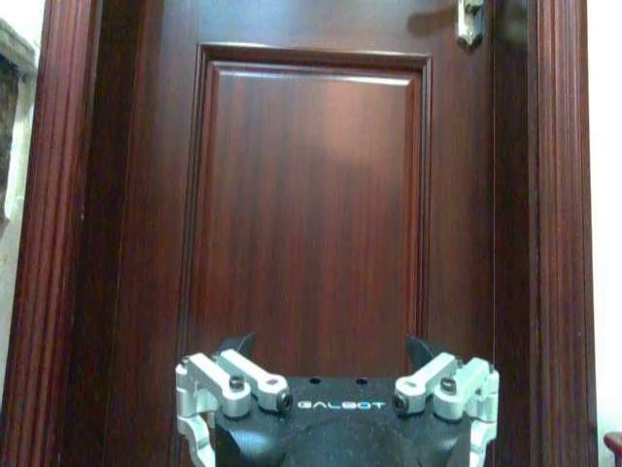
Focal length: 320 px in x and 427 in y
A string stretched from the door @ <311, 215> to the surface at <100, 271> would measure 36 centimeters.
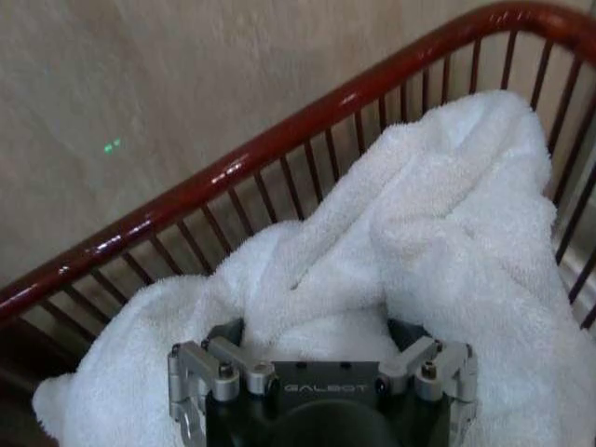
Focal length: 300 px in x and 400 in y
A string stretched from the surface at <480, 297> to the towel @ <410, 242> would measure 4 centimeters.
